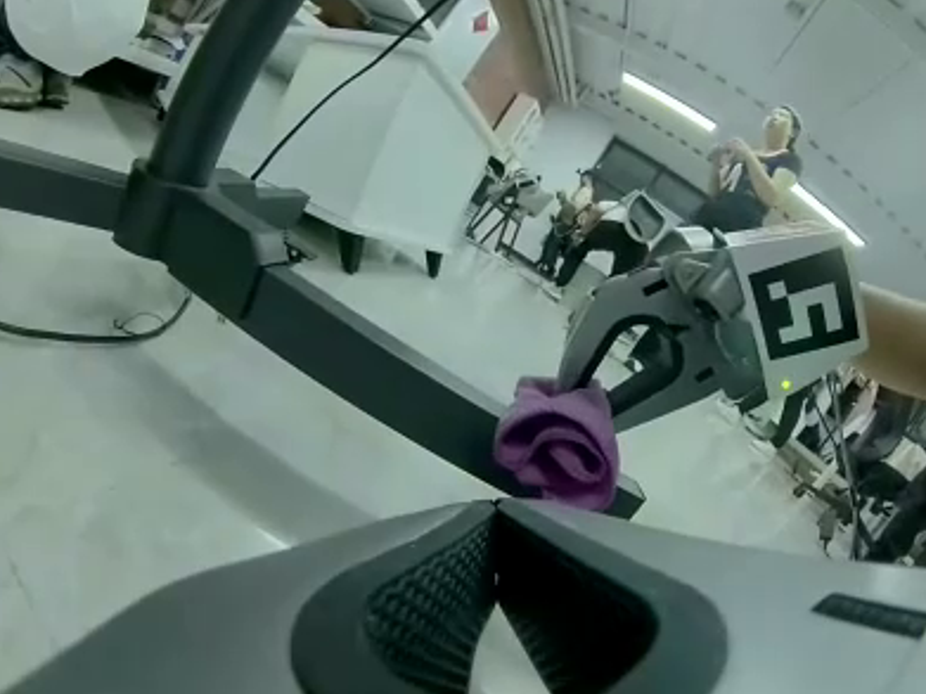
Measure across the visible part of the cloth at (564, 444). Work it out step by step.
Physical span ≈ 7.2 cm
Opposite edges: (493, 436), (616, 450)
Span in pixels = √((616 − 493)² + (450 − 436)²) = 124 px
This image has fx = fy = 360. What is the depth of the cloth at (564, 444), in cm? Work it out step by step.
Distance from the camera = focal length × physical span ÷ span in pixels = 360 × 7.2 ÷ 124 = 20.9 cm
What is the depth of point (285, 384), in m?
0.305
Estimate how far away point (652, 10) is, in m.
2.636
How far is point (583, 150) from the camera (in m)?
4.877
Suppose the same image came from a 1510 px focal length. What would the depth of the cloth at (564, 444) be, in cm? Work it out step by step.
Distance from the camera = focal length × physical span ÷ span in pixels = 1510 × 7.2 ÷ 124 = 87.7 cm
